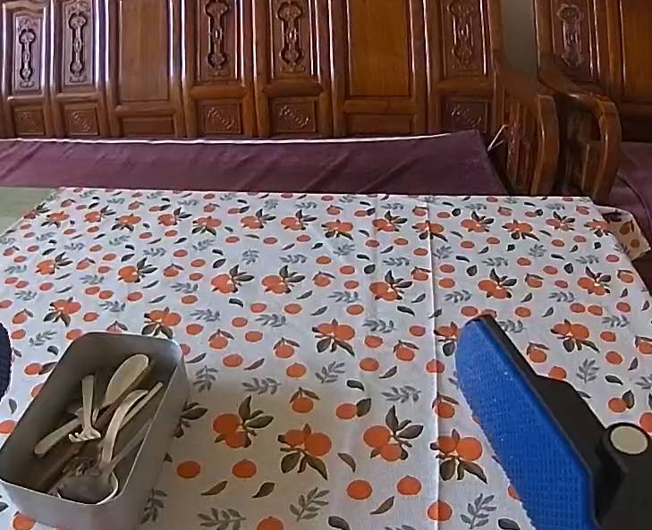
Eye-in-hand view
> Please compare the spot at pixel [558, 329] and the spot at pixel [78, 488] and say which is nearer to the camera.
The spot at pixel [78, 488].
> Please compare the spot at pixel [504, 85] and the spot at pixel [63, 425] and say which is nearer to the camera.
The spot at pixel [63, 425].
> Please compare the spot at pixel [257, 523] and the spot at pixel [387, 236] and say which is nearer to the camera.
The spot at pixel [257, 523].
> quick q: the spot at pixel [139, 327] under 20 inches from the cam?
No.
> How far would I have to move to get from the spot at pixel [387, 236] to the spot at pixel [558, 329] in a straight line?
11.7 inches.
